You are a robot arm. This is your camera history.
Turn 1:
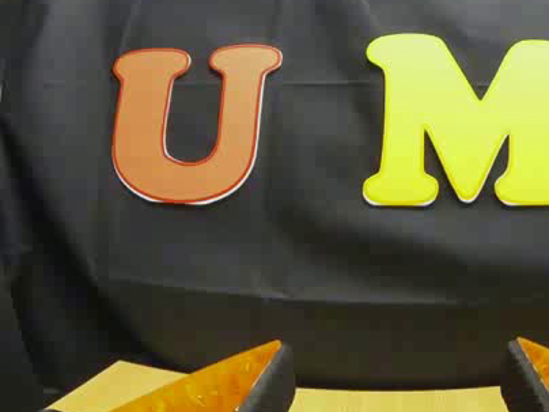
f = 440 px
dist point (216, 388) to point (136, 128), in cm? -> Approximately 64.9 centimeters
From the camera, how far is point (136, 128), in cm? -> Approximately 69.9 centimeters
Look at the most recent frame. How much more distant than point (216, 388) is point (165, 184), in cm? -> Approximately 55.9 centimeters
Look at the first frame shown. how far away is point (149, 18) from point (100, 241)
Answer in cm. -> Approximately 45.1 centimeters
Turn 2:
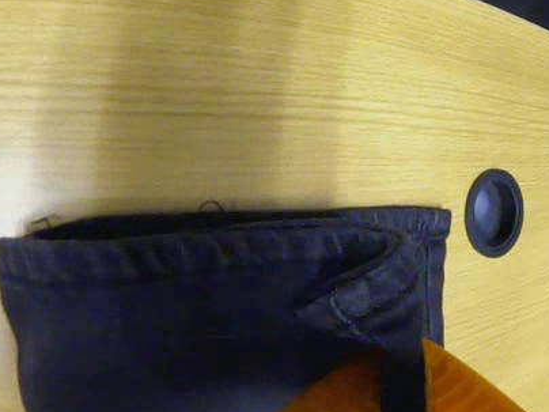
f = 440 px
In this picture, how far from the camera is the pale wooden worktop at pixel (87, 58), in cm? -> Approximately 14.6 centimeters
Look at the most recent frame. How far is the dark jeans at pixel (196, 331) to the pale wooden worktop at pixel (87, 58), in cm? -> Approximately 11.7 centimeters
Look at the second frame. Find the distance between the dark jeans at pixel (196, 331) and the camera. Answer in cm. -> Approximately 14.9 centimeters
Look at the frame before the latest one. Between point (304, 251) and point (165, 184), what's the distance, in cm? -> Approximately 25.2 centimeters
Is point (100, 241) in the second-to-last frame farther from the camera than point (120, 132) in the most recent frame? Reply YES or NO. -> YES
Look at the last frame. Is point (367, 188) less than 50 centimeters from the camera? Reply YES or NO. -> YES
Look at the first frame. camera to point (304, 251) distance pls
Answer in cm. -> Approximately 62.4 centimeters
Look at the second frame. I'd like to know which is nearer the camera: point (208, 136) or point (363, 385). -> Point (363, 385)
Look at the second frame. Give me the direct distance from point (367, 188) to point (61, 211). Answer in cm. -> Approximately 13.4 centimeters
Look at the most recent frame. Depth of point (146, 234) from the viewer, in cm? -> Approximately 15.5 centimeters
